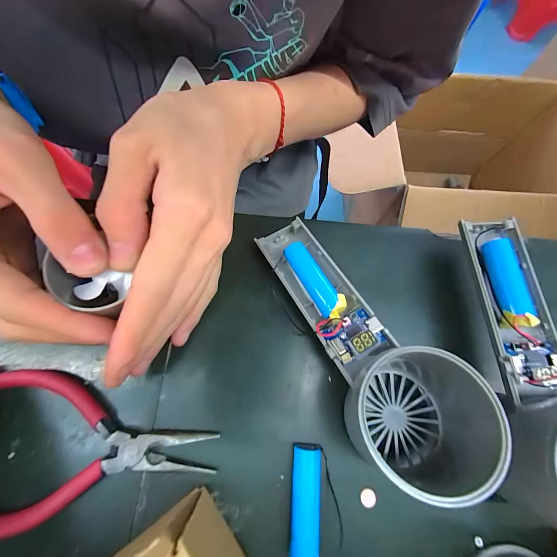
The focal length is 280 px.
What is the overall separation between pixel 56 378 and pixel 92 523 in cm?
7.8

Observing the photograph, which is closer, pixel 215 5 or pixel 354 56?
pixel 215 5

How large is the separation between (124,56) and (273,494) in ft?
1.01

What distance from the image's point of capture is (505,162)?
32.34 inches

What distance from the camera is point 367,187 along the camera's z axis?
61.9 cm

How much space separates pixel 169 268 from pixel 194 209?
0.03m

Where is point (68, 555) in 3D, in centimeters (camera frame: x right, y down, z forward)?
(-10.7, 14.1, 14.1)

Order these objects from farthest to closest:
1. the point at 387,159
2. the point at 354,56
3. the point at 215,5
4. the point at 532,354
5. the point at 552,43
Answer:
the point at 552,43
the point at 387,159
the point at 354,56
the point at 215,5
the point at 532,354

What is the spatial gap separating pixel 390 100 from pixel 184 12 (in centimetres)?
18.9

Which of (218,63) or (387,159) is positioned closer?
(218,63)

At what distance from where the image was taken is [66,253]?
0.13 meters

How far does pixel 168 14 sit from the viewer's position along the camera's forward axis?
0.557ft

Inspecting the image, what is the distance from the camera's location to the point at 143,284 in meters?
0.12

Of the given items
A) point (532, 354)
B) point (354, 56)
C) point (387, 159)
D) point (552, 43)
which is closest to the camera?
point (532, 354)

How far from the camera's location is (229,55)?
203mm

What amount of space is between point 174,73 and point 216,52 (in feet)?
0.13

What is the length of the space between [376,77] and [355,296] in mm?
213

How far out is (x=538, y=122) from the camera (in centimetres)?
74.3

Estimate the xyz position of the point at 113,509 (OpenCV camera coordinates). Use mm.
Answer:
(-86, 121, 146)

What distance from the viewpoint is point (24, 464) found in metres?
0.15

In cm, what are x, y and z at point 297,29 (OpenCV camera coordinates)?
(1.2, -16.0, 17.9)

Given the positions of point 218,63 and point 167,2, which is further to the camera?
point 218,63

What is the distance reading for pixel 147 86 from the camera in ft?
0.73
